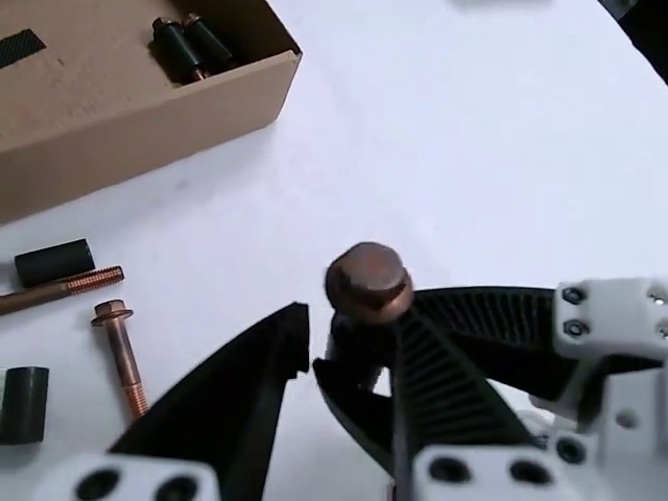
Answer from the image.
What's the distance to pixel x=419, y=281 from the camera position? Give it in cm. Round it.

Its depth is about 32 cm.

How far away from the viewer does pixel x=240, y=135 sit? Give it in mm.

Somewhere near 321 mm.

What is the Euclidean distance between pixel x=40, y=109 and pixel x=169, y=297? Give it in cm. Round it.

About 14 cm apart.

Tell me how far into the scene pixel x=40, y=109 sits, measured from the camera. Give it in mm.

The camera is 283 mm from pixel x=40, y=109.

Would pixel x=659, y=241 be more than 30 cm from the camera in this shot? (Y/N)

Y.

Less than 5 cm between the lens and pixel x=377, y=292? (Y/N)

N.

